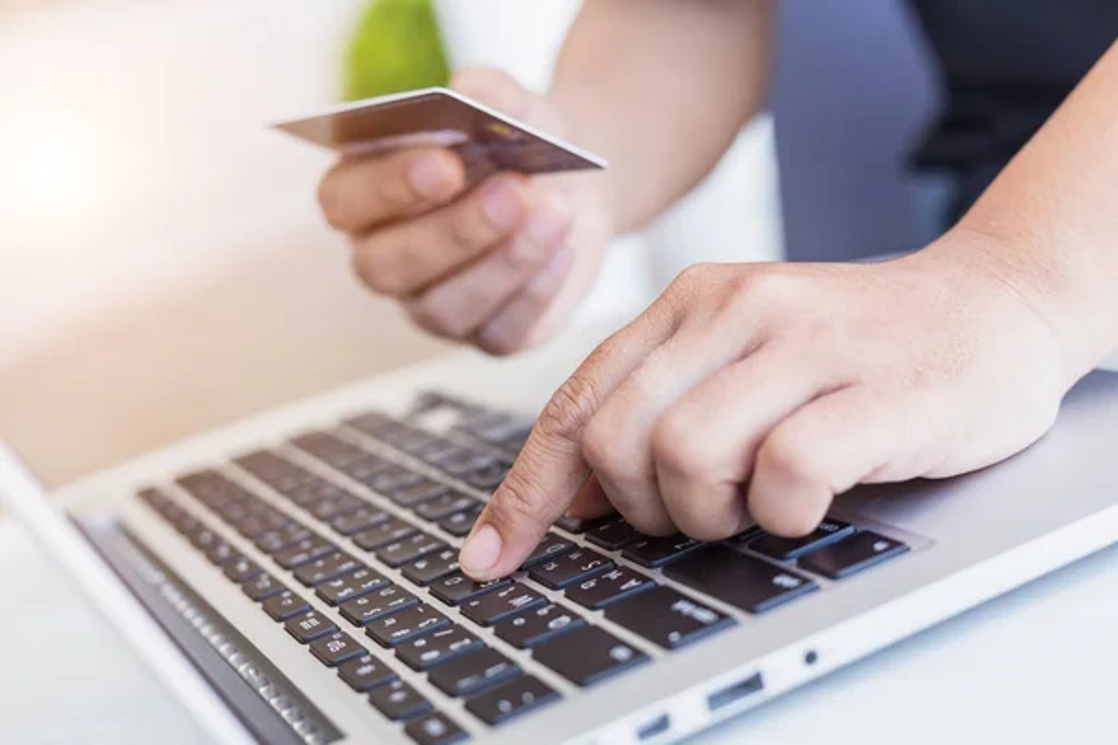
**Roughly how far is the credit card at (442, 129) from the spot at (550, 272) in the actual scene?
(a) 2.3 inches (b) 4.0 inches**
b

**Please estimate how far the spot at (988, 233) lies from the spot at (1040, 380).
(a) 1.5 inches (b) 7.0 inches (c) 0.7 inches (d) 3.3 inches**
a

**What's the camera depth reading for the credit card at (442, 129)?
(a) 19.0 inches (b) 38.0 inches**
a

**closer to camera: the spot at (988, 233) or the spot at (414, 176)?
(a) the spot at (414, 176) (b) the spot at (988, 233)**
b

**distance from camera to the spot at (1040, 380)?
(a) 6.4 inches (b) 9.7 inches (c) 22.7 inches (d) 14.9 inches**
d

**Would you say the spot at (550, 272) sits under 40 inches away from the camera?
(a) No (b) Yes**
b

